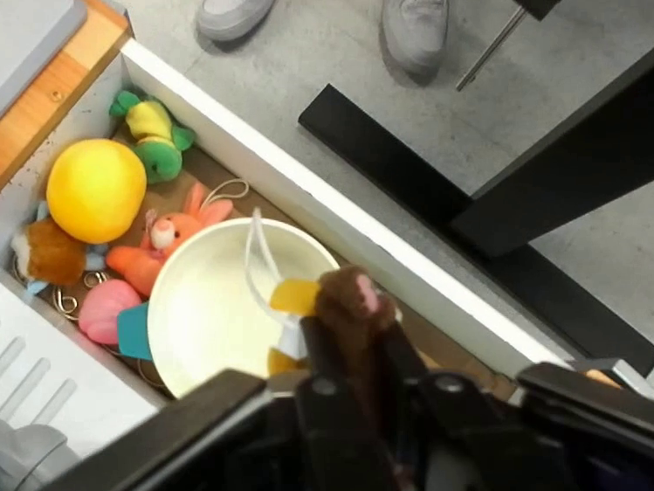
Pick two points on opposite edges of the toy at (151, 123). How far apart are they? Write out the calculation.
True span ~ 6.1 cm
Edge pixels: (135, 94), (179, 172)
Span in the image = sqrt((179 - 135)**2 + (172 - 94)**2) = 90 px
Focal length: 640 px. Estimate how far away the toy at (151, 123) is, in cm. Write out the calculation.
Depth = focal length * true span / span in the image = 640 * 6.1 / 90 = 43.4 cm
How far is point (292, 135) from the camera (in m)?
1.056
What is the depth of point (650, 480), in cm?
10.5
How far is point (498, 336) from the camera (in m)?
0.393
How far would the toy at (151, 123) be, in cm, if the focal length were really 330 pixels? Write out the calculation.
Depth = focal length * true span / span in the image = 330 * 6.1 / 90 = 22.4 cm
